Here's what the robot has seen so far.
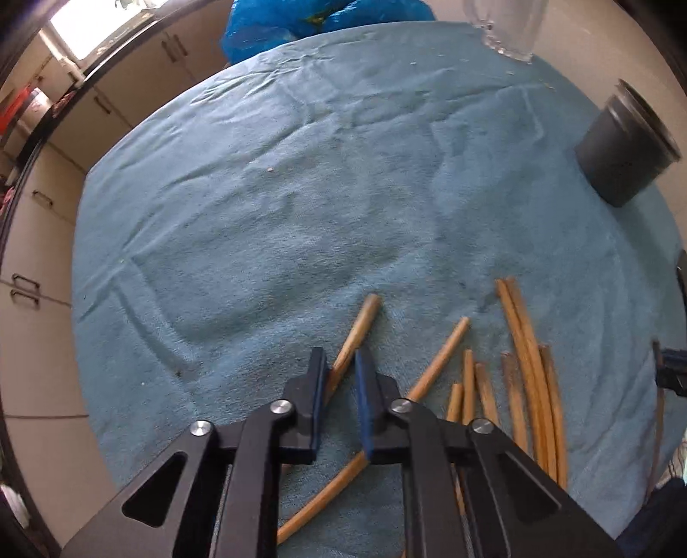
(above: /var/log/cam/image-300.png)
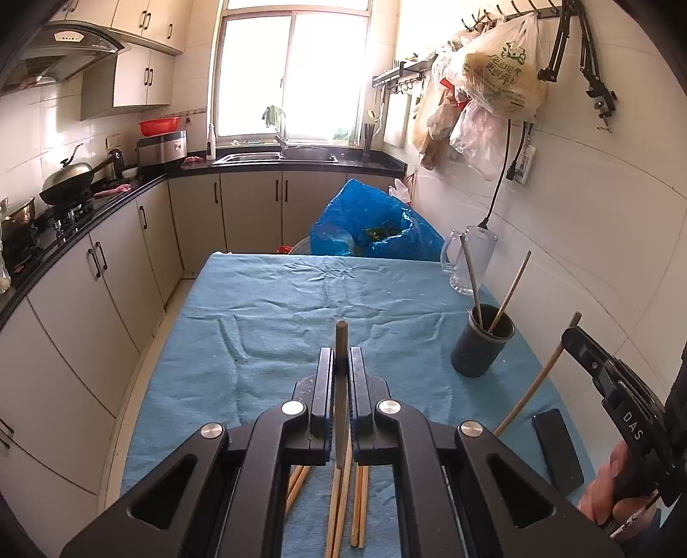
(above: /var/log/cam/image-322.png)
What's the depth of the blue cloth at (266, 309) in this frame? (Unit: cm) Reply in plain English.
The distance between the lens and the blue cloth at (266, 309) is 47.2 cm.
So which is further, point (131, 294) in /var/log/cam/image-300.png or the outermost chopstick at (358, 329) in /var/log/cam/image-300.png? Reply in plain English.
Of point (131, 294) in /var/log/cam/image-300.png and the outermost chopstick at (358, 329) in /var/log/cam/image-300.png, the one sitting further away is point (131, 294) in /var/log/cam/image-300.png.
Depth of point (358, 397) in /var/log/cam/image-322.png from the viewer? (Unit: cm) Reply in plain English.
The camera sees point (358, 397) in /var/log/cam/image-322.png at a depth of 8.3 cm.
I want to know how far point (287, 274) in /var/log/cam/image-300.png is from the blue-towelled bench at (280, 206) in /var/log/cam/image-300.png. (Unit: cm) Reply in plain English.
A straight line from point (287, 274) in /var/log/cam/image-300.png to the blue-towelled bench at (280, 206) in /var/log/cam/image-300.png would be 4.5 cm long.
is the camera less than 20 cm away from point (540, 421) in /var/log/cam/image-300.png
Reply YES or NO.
YES
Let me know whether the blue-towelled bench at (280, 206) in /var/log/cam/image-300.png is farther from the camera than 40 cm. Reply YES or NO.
NO
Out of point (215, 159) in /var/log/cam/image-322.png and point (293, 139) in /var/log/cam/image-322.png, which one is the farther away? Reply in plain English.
Of point (215, 159) in /var/log/cam/image-322.png and point (293, 139) in /var/log/cam/image-322.png, the more distant from the viewpoint is point (293, 139) in /var/log/cam/image-322.png.
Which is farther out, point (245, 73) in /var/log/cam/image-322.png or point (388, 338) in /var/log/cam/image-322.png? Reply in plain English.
Between point (245, 73) in /var/log/cam/image-322.png and point (388, 338) in /var/log/cam/image-322.png, the object deeper in the scene is point (245, 73) in /var/log/cam/image-322.png.
